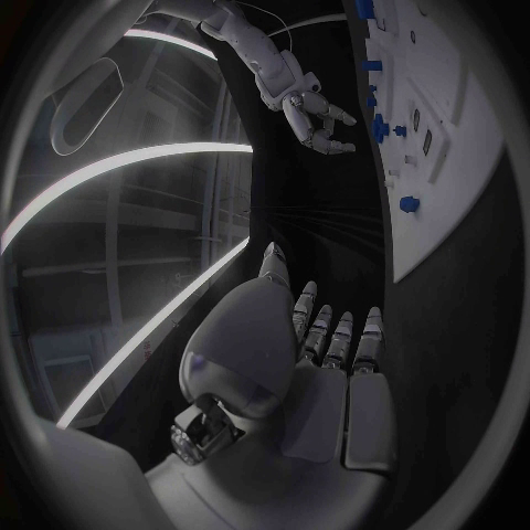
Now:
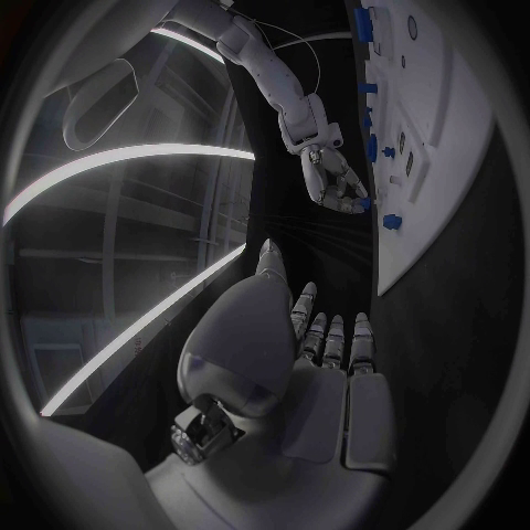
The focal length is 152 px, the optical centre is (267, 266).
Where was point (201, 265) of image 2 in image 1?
[205, 263]
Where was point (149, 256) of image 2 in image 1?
[153, 260]
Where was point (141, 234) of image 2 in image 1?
[143, 239]
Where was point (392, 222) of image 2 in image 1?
[410, 205]
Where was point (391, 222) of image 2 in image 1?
[408, 205]
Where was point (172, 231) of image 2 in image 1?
[174, 232]
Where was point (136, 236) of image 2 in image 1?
[138, 242]
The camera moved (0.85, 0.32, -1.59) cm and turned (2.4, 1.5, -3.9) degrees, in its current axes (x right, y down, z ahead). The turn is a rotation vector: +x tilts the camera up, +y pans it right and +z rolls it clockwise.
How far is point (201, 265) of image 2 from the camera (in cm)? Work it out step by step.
Match in image 1: (205, 263)
Lens distortion: small
Without the rotation = (205, 263) rotated by (-2.4, -1.5, 3.9) degrees = (200, 265)
Shift in x = 200 - 201 = -1 px, too small to triangulate
Depth: about 214.2 cm
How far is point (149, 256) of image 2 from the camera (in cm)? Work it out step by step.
Match in image 1: (153, 260)
Lens distortion: too large to triangulate
Depth: about 164.4 cm
